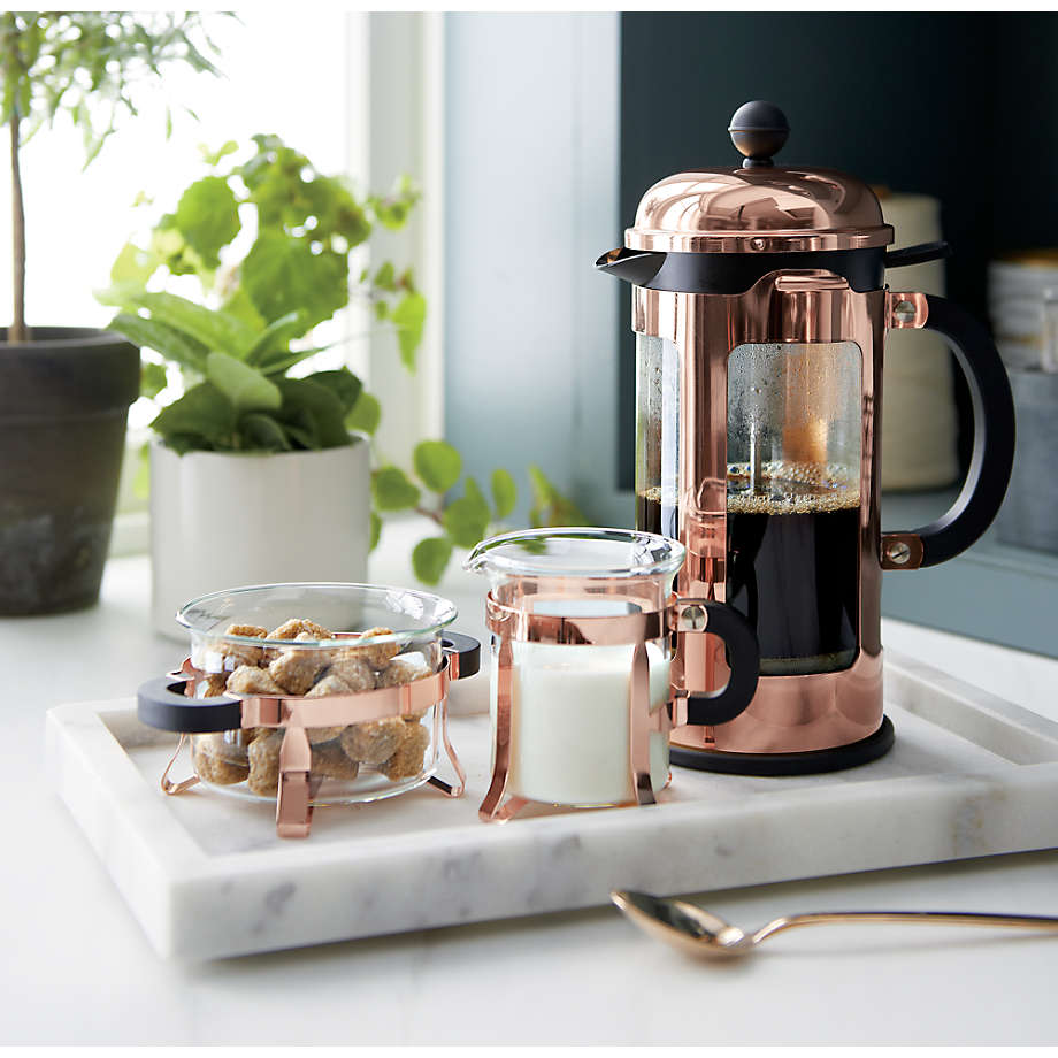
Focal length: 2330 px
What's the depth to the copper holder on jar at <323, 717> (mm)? ~798 mm
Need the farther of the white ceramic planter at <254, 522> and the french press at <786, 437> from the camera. The white ceramic planter
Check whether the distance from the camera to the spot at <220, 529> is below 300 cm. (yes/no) Yes
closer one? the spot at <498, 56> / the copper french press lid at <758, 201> The copper french press lid at <758, 201>
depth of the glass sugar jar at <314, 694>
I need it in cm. ~80.2 cm
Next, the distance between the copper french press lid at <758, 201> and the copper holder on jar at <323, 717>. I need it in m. ~0.238 m
